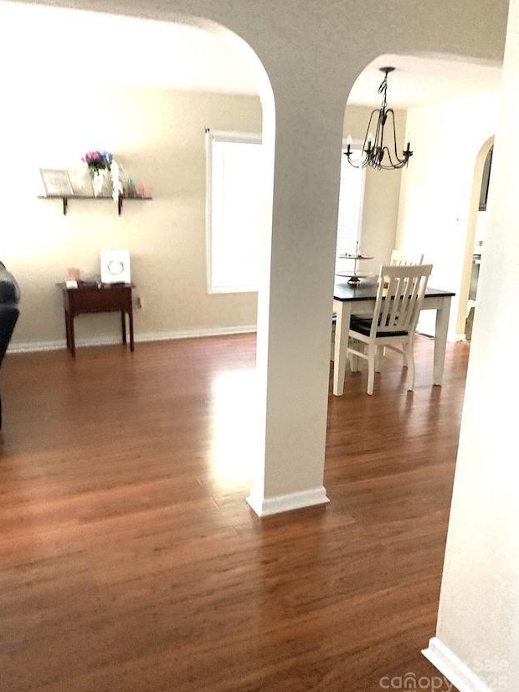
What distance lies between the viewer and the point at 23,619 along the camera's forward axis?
2023 millimetres

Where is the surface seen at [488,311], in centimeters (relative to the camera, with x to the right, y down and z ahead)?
(64, -10, 158)

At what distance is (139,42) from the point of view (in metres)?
3.80

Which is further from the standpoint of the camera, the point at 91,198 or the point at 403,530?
the point at 91,198

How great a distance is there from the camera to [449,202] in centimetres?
607

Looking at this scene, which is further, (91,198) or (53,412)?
(91,198)

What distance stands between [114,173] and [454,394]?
12.2 feet

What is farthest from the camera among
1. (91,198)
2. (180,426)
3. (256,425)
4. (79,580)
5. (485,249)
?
(91,198)

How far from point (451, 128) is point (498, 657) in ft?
18.2

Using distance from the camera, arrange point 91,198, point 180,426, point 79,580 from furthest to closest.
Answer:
point 91,198 → point 180,426 → point 79,580

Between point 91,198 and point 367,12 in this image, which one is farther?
point 91,198

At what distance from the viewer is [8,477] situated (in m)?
3.05

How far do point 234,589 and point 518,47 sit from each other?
6.66ft

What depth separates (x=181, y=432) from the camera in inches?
145

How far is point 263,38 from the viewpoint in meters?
2.21

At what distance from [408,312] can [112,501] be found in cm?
271

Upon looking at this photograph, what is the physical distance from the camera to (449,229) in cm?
611

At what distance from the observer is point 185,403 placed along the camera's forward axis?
13.8ft

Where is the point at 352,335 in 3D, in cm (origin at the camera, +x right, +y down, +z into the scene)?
(76, -9, 457)

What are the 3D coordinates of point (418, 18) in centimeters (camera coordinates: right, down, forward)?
(69, -142, 243)

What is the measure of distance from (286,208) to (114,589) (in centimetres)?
170

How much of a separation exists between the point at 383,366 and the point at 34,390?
3.03 meters

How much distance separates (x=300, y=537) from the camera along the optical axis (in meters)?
2.54
